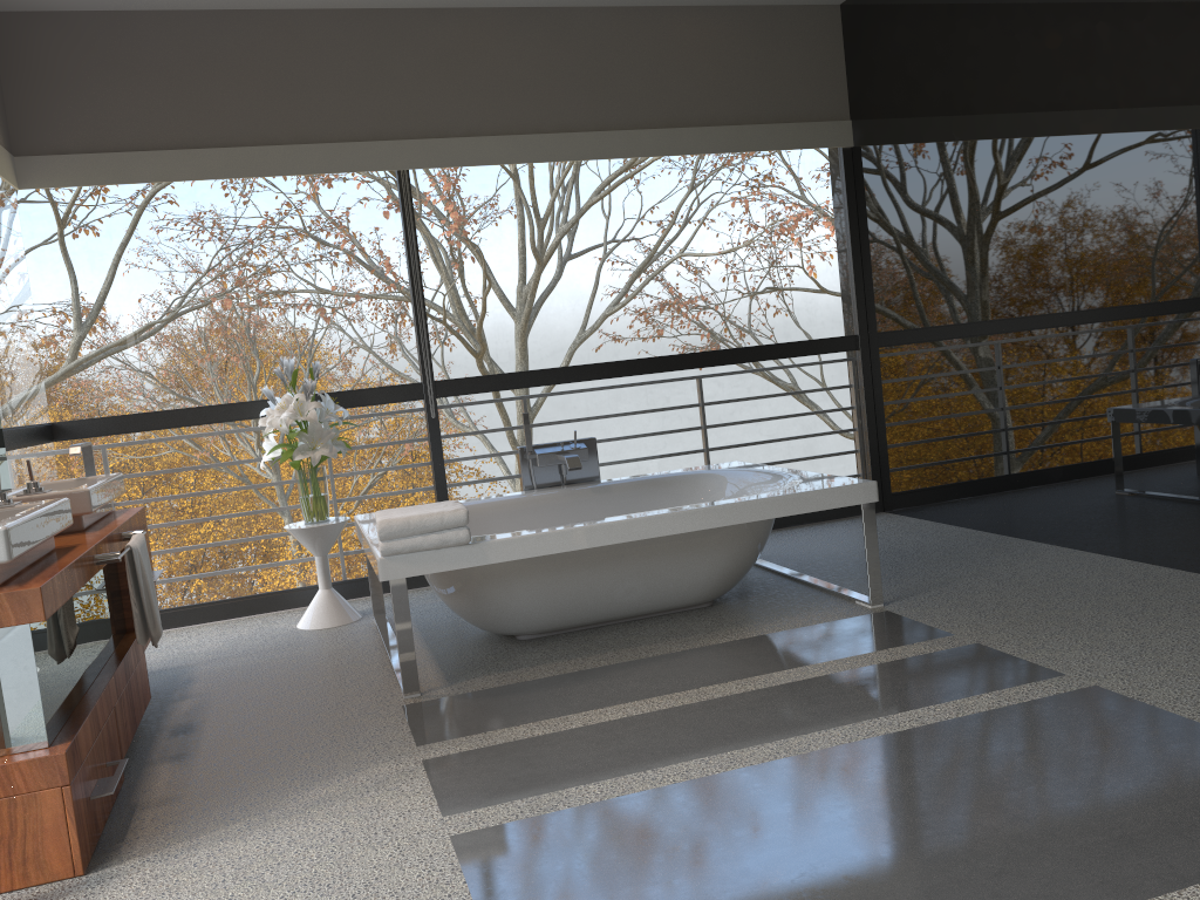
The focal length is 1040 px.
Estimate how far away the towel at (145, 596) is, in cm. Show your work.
Opposite edges: (133, 531), (151, 644)
Actual size ≈ 37.8 cm
Apparent size = √((151 − 133)² + (644 − 531)²) = 114 px
Distance = focal length × actual size ÷ apparent size = 1040 × 37.8 ÷ 114 = 344.8 cm
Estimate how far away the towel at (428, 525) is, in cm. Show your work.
Opposite edges: (376, 534), (467, 521)
Actual size ≈ 33.1 cm
Apparent size = √((467 − 376)² + (534 − 521)²) = 92 px
Distance = focal length × actual size ÷ apparent size = 1040 × 33.1 ÷ 92 = 374.2 cm
